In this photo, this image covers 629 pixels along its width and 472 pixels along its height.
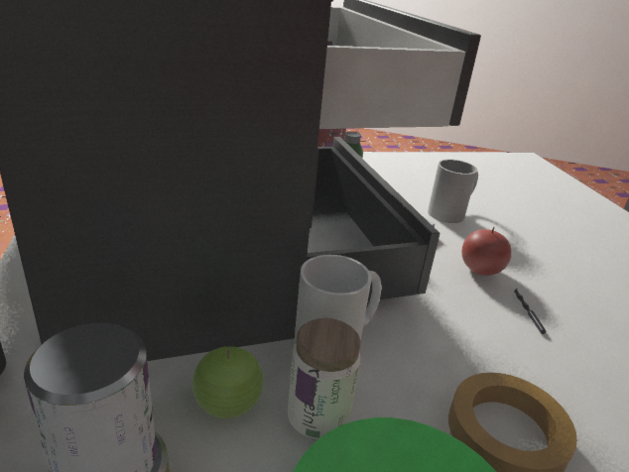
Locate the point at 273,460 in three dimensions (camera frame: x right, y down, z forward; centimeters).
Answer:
(-3.6, 19.6, 43.8)

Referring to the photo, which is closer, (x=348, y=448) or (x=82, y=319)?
(x=348, y=448)

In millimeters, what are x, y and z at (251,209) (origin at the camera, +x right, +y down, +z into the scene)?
(-59, -25, 474)

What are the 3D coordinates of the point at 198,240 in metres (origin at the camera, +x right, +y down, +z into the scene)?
(-0.109, 0.004, 0.473)

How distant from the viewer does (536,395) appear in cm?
50.1

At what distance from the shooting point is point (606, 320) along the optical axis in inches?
25.98

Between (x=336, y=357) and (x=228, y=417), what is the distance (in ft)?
0.410

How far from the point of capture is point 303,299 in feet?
1.606

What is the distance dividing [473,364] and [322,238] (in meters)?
0.279

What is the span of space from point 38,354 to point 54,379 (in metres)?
0.028

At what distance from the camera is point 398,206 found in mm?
669

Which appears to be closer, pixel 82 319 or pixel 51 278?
pixel 51 278

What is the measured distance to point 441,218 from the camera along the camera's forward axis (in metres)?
0.864

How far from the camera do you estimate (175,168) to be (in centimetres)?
43.1

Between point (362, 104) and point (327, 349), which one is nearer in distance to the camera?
point (327, 349)

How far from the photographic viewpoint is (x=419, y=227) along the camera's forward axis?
0.622 metres

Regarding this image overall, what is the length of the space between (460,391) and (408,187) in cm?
54.3

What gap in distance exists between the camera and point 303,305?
0.492 metres

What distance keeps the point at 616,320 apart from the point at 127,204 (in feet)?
2.030

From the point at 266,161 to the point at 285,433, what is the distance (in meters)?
0.251

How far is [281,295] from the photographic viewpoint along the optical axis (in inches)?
21.18
